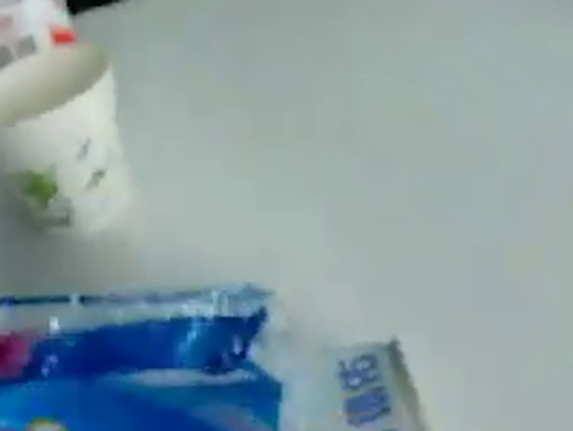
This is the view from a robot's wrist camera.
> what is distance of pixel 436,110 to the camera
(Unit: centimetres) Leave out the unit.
29.8
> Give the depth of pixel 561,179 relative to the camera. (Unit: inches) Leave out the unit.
10.1
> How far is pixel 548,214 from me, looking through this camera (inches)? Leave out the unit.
9.3
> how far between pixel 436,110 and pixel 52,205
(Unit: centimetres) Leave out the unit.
24.5
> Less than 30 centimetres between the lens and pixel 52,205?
yes
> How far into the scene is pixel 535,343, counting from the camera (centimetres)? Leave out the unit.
18.2
